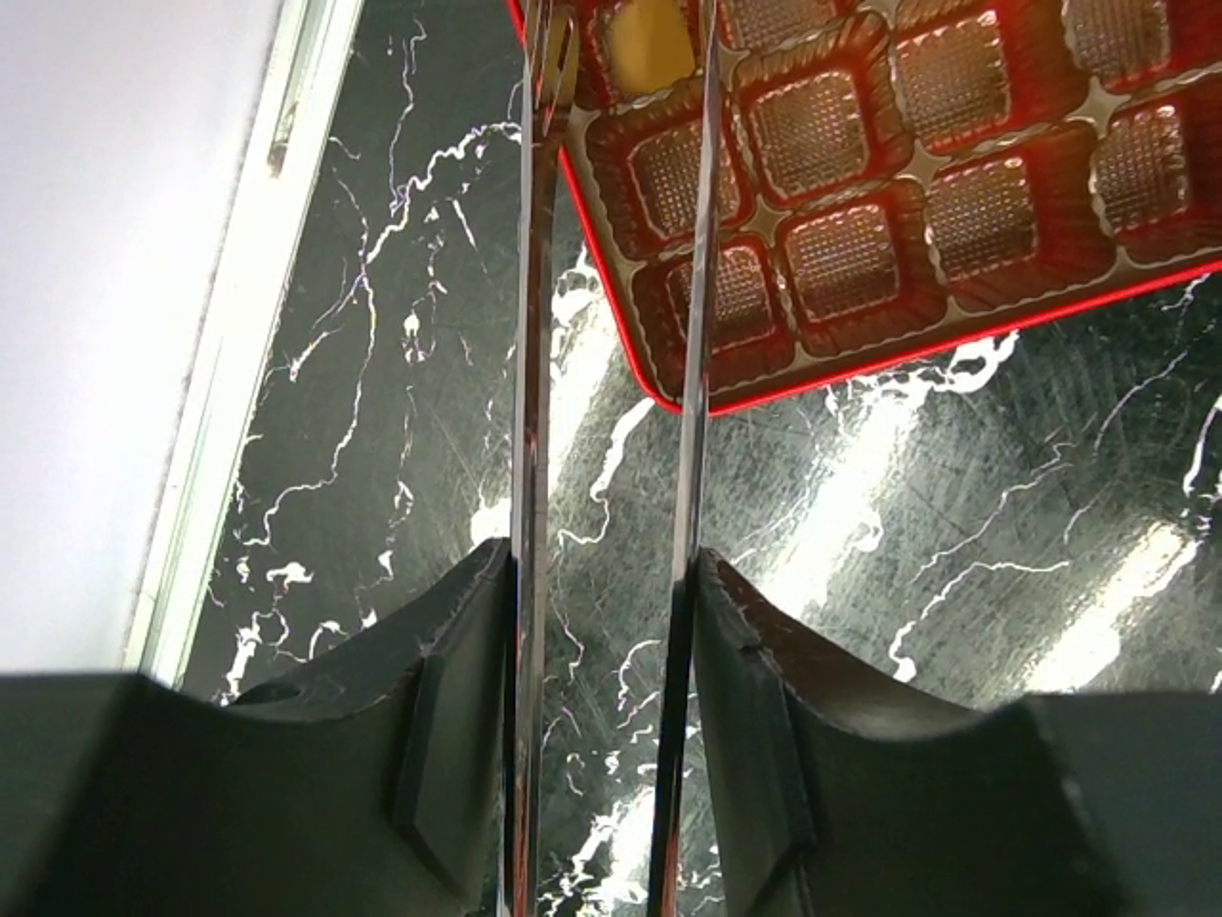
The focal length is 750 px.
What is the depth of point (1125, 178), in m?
0.226
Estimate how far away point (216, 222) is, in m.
0.290
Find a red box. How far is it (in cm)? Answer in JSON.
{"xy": [917, 213], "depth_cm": 23.7}
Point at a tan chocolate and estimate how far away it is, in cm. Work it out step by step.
Pixel: (650, 39)
Edge pixels: (609, 53), (690, 37)
Size in pixels = √((690 - 609)² + (53 - 37)²) = 83 px
True size ≈ 2.3 cm
Depth = focal length × true size / size in pixels = 750 × 2.3 / 83 = 20.8 cm
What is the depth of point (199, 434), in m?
0.324
